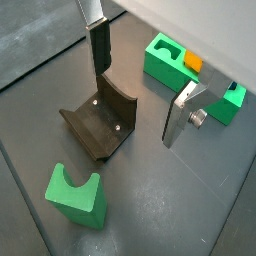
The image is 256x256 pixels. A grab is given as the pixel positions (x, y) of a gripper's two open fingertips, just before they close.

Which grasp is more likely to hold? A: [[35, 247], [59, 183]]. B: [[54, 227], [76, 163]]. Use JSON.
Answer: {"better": "B", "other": "finger_hits_object"}

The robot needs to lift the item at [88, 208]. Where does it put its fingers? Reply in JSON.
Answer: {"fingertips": [[71, 226], [82, 182]]}

